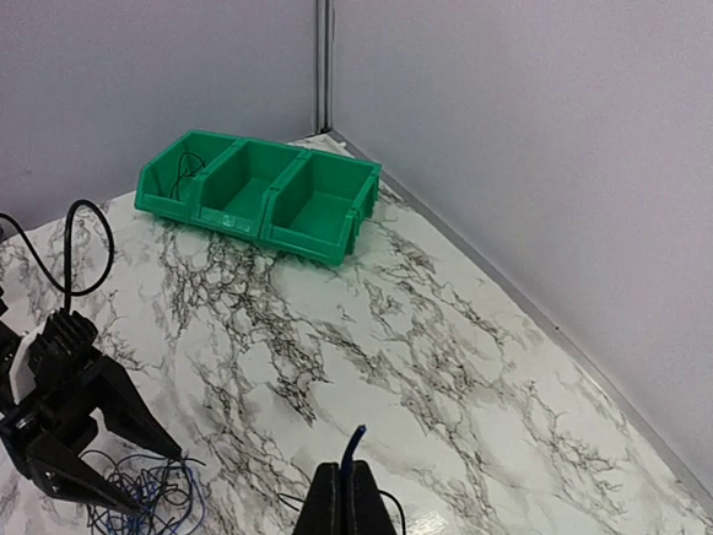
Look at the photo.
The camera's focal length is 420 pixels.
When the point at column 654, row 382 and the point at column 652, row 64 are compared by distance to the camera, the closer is the point at column 652, row 64.
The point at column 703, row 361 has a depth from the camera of 13.6 in.
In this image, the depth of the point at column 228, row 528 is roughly 13.1 in.
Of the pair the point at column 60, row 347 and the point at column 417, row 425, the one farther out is the point at column 417, row 425.
